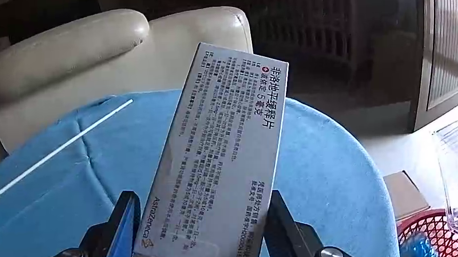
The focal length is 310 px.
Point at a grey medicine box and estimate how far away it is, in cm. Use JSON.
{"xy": [222, 171], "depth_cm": 11.3}
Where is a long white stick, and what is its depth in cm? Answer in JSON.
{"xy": [55, 152], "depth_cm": 67.8}
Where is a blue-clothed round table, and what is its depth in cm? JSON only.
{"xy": [326, 176], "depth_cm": 44.1}
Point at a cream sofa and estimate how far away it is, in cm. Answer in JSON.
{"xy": [98, 57], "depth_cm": 82.6}
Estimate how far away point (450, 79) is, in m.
1.306
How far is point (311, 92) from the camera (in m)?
1.965
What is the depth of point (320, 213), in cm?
38.1
